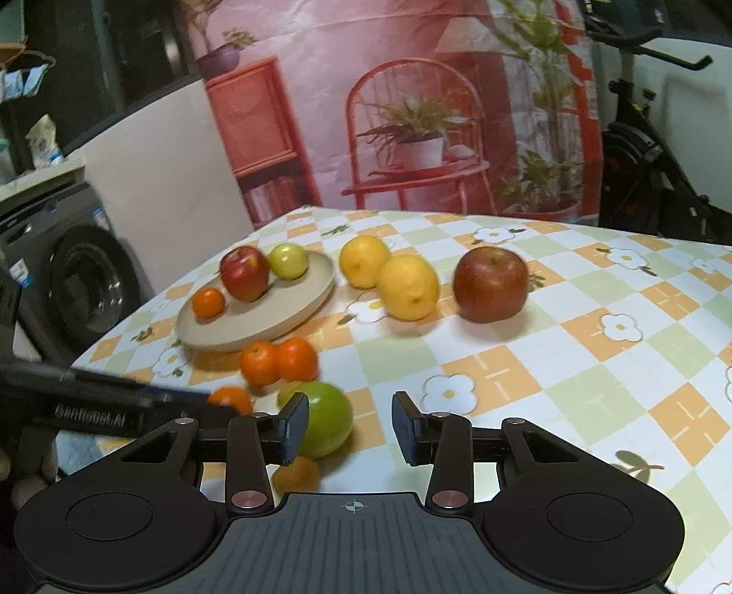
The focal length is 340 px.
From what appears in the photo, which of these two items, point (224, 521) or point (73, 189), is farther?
point (73, 189)

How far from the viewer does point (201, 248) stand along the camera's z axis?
4.114 ft

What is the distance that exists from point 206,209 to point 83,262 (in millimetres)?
537

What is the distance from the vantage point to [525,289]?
0.243 metres

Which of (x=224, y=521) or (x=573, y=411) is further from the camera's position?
(x=573, y=411)

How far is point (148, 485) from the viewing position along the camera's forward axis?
5.5 cm

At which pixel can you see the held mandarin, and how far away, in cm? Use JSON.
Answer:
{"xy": [230, 400], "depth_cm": 20.7}

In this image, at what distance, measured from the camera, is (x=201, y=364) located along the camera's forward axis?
0.325 m

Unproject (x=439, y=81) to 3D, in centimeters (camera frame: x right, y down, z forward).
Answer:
(25.2, -67.0, 76.6)

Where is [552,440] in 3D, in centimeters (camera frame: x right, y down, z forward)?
(5.3, 3.2, 7.4)

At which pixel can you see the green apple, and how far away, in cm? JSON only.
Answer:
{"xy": [327, 418], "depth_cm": 18.8}

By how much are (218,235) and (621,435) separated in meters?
1.335

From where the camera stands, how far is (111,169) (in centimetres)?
101.1

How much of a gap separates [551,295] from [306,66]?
834mm

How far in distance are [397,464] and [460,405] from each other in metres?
0.059

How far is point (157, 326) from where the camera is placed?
42.7cm

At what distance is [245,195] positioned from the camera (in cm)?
88.8

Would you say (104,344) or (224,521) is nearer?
(224,521)

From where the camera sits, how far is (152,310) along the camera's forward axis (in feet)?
1.567
